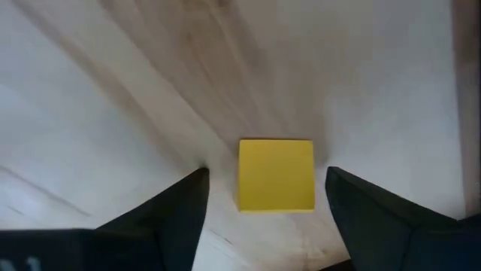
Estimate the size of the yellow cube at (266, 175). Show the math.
Actual size: about 3.1 cm
Opposite edges: (237, 175), (313, 175)
Size in the image = 313 - 237 = 76 px
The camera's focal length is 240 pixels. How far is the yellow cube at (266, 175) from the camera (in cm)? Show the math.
Depth = focal length * actual size / size in the image = 240 * 3.1 / 76 = 9.8 cm
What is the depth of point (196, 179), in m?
0.092
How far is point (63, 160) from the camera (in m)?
0.098
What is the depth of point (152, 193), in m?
0.116
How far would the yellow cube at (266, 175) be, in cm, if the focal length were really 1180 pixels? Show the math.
Depth = focal length * actual size / size in the image = 1180 * 3.1 / 76 = 48.1 cm
